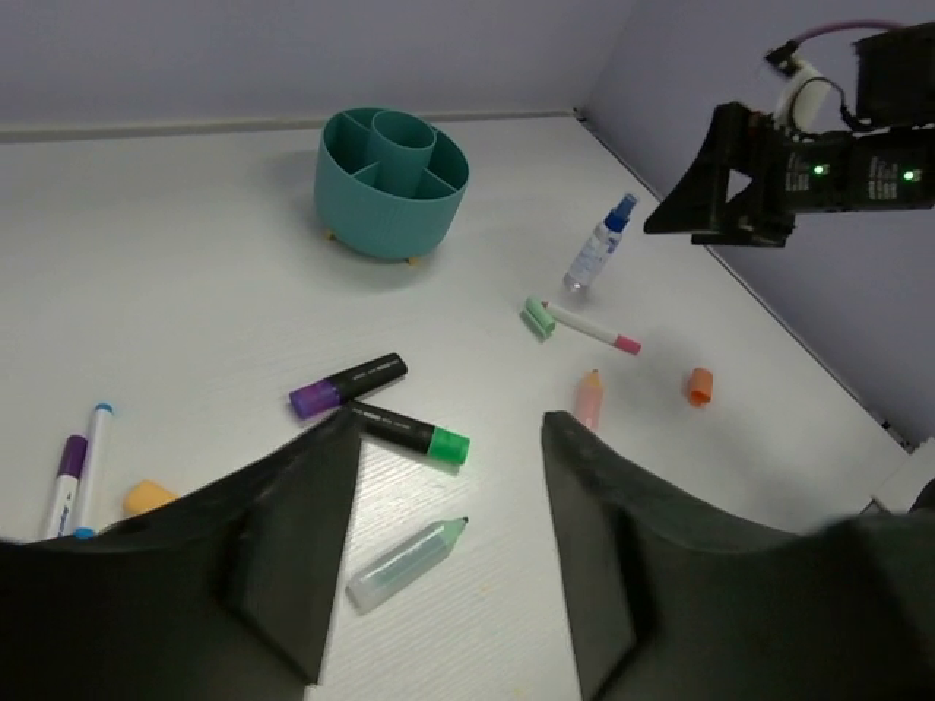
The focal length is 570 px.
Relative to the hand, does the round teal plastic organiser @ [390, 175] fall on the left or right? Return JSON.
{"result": "left"}
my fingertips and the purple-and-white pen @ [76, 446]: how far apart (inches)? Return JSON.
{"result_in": 14}
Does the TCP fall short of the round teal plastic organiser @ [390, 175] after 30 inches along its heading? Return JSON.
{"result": false}
